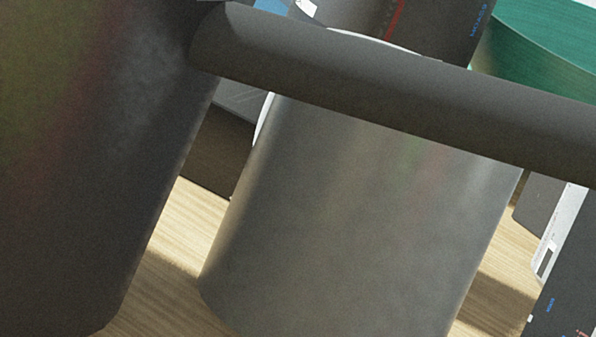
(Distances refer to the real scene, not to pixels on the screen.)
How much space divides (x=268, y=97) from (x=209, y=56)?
0.175 metres

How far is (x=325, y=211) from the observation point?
72.6cm

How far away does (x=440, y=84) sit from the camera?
2.040 feet

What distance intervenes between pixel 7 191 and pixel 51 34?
0.048 metres

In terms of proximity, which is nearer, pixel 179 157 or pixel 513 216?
pixel 179 157

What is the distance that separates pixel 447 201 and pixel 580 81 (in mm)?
329

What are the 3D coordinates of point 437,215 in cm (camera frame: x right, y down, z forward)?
(4.5, 1.5, 72.6)

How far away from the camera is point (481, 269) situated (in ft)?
3.009

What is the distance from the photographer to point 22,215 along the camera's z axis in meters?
0.637

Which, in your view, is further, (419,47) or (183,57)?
(419,47)

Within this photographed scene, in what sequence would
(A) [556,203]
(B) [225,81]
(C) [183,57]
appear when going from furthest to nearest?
(A) [556,203]
(B) [225,81]
(C) [183,57]

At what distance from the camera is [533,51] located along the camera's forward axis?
1.051 m

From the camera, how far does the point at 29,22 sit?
609 mm

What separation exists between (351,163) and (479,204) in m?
0.046

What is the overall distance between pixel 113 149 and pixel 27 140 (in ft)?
0.102

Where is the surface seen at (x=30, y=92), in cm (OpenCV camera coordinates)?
(-7.3, -2.1, 61.9)

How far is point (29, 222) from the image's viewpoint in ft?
2.098

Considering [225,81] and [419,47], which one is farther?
[419,47]

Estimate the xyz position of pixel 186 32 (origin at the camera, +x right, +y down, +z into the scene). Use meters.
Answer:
(-0.032, -0.039, 0.644)

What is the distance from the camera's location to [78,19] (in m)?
0.615

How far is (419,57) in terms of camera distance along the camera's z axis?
630mm

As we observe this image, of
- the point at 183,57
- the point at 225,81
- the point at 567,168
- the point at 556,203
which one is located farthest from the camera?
the point at 556,203

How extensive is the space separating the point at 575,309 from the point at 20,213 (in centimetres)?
24.0
